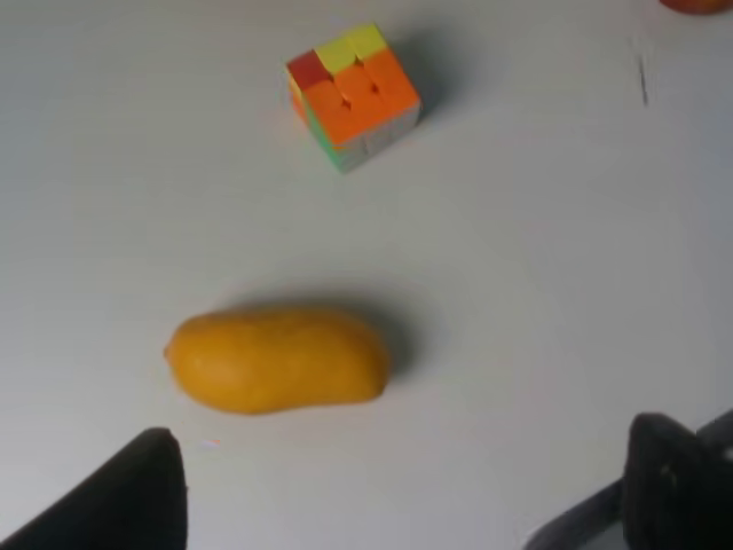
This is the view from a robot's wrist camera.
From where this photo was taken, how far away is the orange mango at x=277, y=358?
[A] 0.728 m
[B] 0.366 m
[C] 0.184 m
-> [B]
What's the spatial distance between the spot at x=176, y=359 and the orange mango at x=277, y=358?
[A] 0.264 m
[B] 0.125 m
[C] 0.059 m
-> [C]
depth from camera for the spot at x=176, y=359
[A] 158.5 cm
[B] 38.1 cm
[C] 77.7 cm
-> [B]
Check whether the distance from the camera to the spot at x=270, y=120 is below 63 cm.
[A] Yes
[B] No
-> [A]
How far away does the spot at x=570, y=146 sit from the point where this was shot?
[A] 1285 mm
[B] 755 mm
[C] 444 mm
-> [C]
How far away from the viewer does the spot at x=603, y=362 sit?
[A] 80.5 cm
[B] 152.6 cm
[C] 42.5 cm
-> [C]
